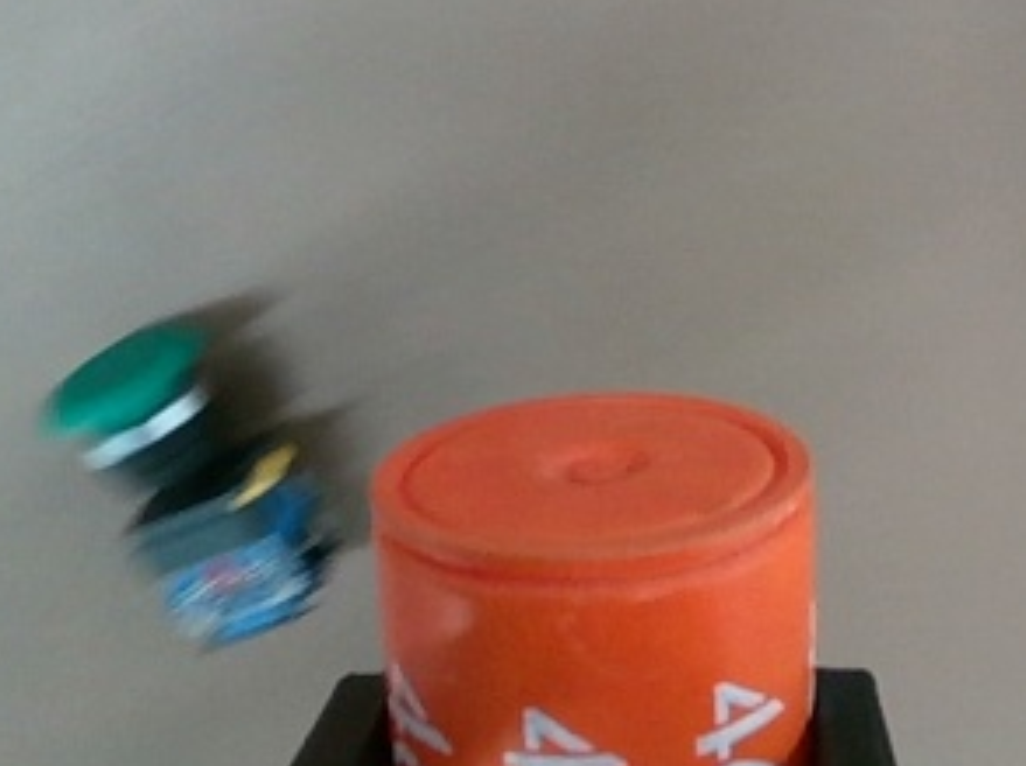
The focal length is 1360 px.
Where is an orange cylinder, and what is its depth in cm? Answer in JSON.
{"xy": [593, 557], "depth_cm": 11.8}
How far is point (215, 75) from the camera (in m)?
0.320
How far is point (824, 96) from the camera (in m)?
0.317
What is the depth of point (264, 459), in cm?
34.2
